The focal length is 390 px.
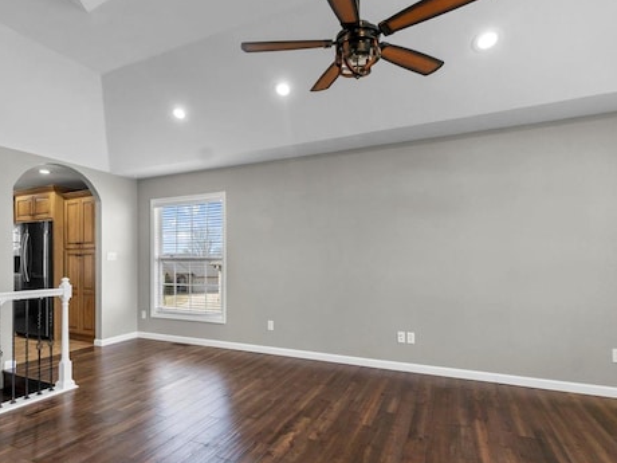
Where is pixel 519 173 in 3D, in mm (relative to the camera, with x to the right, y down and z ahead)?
(2079, -568, 4240)

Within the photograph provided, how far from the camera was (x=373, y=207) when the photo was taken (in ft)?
15.5

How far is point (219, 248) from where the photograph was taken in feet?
18.0

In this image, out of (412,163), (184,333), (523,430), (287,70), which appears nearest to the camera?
(523,430)

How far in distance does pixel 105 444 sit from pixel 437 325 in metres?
3.38

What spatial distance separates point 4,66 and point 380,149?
3.92m

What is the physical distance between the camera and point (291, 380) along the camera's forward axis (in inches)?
160

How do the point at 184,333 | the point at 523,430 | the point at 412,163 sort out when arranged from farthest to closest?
the point at 184,333, the point at 412,163, the point at 523,430

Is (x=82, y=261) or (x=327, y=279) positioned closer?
(x=327, y=279)

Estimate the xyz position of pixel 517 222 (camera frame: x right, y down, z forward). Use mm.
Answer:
(2055, -85, 4222)

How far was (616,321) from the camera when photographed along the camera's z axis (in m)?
3.92

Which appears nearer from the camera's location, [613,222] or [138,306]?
[613,222]

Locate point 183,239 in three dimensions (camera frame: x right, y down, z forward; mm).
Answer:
(-1910, 124, 5761)

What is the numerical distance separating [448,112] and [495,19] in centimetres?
85

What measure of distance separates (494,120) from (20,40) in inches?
176

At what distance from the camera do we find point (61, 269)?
19.3ft

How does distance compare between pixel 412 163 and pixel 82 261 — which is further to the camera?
pixel 82 261

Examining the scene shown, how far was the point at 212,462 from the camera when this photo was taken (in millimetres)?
2459

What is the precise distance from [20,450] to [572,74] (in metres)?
5.03

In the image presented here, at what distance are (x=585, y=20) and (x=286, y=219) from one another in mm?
3296

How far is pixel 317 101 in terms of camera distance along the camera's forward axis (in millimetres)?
4048

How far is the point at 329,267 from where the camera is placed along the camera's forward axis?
16.0 ft

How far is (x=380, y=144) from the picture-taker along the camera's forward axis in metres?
4.70
